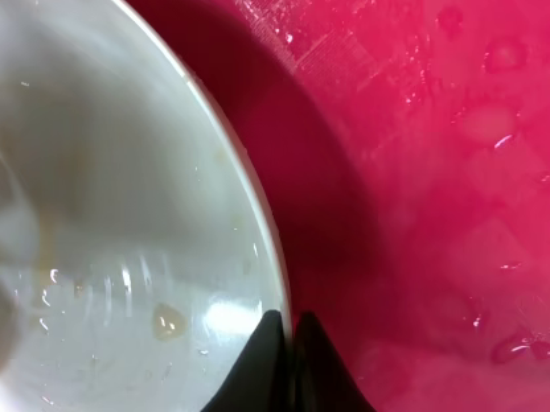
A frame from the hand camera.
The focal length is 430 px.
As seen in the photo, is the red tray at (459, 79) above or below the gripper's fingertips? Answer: above
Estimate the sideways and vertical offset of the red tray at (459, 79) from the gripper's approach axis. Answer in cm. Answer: right 3.3, up 5.3
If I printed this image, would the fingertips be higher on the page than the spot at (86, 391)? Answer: yes
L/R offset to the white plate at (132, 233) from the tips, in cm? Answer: left 4.1
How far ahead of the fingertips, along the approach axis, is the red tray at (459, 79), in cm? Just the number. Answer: 1.1
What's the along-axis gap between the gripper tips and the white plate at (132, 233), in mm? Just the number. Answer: 23
